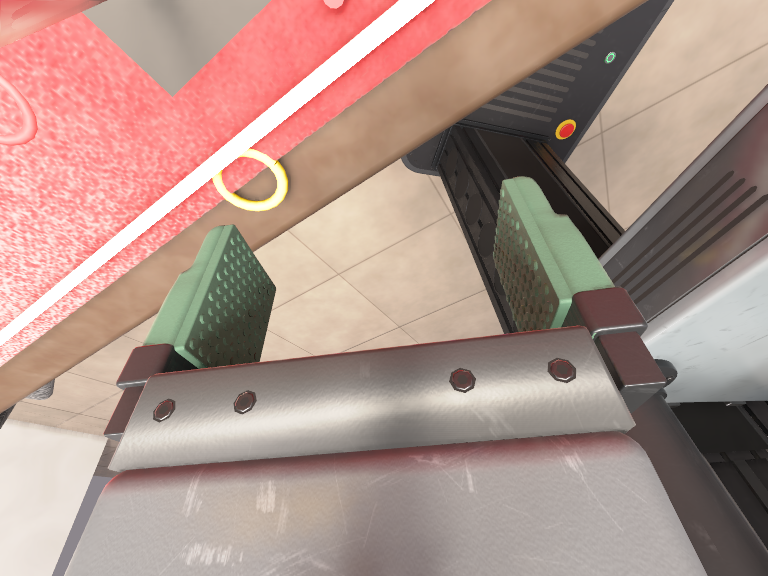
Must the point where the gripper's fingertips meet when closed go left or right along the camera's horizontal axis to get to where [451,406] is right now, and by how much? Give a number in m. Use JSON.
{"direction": "right", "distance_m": 0.017}

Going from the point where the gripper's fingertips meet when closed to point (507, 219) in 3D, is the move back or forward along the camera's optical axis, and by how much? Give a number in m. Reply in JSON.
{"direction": "back", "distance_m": 0.022}

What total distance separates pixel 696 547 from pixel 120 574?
0.302 meters

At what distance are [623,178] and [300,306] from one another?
1457 millimetres

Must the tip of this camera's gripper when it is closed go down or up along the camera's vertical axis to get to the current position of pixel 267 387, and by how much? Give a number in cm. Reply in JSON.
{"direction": "down", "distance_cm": 3.9}

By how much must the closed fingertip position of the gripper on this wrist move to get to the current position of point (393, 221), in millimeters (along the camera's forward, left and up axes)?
(1160, -41, 241)

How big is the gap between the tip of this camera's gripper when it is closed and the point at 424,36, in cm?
18.9

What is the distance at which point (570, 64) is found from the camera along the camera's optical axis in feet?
2.316

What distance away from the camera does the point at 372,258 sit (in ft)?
4.690

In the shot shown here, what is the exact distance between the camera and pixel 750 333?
9.46 inches

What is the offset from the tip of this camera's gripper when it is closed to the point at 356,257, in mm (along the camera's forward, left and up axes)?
(1285, 113, 112)

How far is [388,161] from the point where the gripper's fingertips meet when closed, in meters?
0.205

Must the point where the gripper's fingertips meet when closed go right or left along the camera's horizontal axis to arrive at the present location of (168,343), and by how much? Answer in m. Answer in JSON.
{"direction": "left", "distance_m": 0.053}

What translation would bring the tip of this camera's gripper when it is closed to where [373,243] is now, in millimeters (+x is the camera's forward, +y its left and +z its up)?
(1235, 39, 165)

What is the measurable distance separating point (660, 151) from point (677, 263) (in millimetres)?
1335

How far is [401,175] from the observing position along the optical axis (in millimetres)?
1143

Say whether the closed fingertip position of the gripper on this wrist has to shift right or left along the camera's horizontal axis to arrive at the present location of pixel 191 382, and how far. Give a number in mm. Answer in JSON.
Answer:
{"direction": "left", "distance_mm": 37}

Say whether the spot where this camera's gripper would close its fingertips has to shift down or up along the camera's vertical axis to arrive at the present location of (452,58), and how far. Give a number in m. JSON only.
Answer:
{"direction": "up", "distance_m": 0.155}

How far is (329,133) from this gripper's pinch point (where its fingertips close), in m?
0.194

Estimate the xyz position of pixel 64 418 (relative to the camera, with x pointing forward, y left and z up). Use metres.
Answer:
(2.263, 2.182, -0.891)
